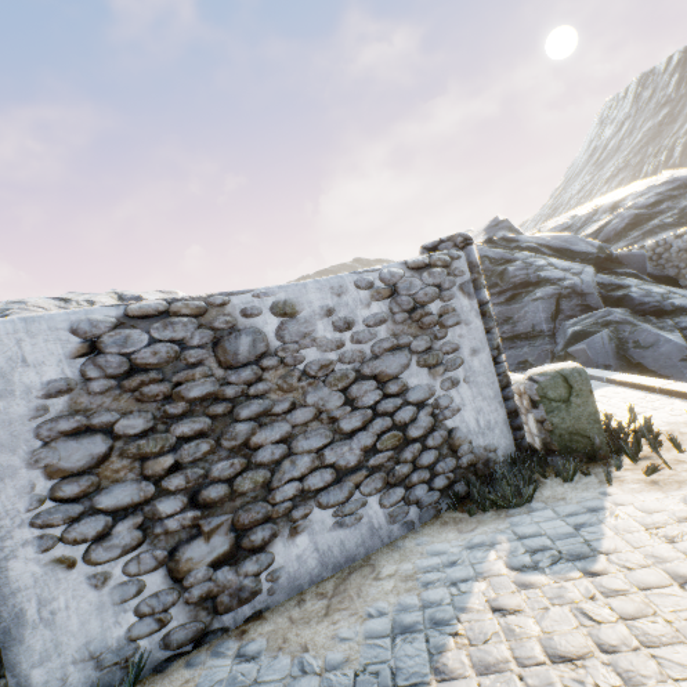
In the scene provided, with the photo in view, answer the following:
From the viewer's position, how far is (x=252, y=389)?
167 inches

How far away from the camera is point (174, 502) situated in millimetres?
3769

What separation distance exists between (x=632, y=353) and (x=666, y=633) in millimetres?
10840

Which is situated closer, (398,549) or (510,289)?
(398,549)

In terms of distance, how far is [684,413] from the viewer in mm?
6583

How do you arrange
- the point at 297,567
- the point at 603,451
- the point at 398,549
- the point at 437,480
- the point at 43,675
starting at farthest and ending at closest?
the point at 603,451, the point at 437,480, the point at 398,549, the point at 297,567, the point at 43,675

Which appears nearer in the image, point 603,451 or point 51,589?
point 51,589

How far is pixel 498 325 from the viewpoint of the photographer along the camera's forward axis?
14.8m

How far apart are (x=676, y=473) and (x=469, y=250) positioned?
3.33 m

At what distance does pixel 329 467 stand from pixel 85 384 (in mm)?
2398

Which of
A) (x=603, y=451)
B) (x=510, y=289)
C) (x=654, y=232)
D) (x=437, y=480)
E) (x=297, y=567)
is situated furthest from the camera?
(x=654, y=232)

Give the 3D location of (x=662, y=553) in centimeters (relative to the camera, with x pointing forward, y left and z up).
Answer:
(358, -245, -162)

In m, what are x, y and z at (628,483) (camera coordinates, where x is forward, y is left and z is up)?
(4.88, -3.00, -1.47)

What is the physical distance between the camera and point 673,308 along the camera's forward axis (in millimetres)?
12794

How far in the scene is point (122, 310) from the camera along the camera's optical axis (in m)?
3.76

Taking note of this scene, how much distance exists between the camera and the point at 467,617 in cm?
336

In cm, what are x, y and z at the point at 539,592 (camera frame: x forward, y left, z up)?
(346, -147, -187)

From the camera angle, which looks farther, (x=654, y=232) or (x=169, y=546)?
(x=654, y=232)

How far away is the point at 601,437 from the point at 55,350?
5.99 metres

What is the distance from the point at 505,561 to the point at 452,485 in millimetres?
1411

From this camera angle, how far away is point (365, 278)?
5.08m

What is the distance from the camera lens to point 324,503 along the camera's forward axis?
176 inches

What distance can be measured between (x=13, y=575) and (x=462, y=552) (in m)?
3.69
